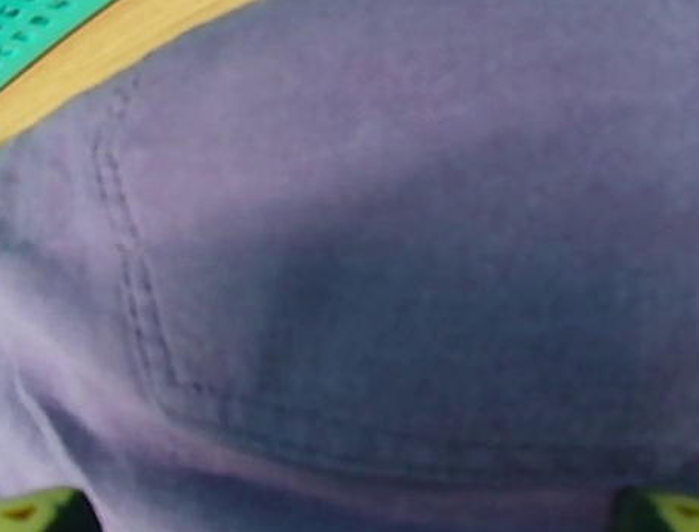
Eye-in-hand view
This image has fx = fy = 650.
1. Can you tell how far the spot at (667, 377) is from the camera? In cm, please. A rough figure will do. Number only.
10
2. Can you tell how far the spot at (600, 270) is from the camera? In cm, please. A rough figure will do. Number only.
11
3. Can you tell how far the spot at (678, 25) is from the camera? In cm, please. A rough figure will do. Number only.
10
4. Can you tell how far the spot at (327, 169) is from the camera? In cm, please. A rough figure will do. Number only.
14
